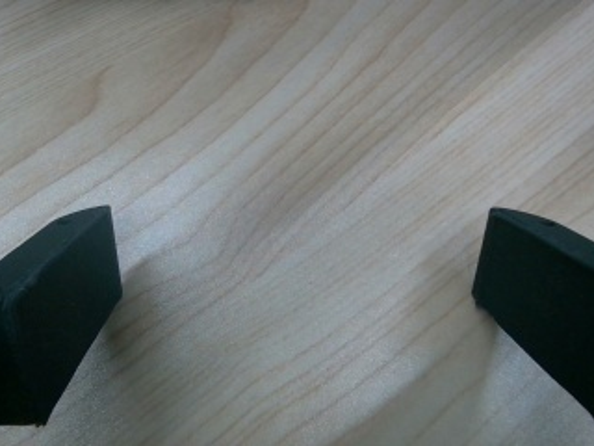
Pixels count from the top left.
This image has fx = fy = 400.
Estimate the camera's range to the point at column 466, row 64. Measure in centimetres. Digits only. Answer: 14.2
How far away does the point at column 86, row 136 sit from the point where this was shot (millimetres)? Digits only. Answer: 118
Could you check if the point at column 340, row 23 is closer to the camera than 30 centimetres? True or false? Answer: true
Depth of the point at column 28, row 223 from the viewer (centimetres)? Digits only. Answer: 10.4
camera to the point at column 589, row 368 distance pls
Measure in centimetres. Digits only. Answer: 6.9
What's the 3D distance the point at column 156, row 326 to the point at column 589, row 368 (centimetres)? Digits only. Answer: 8.6
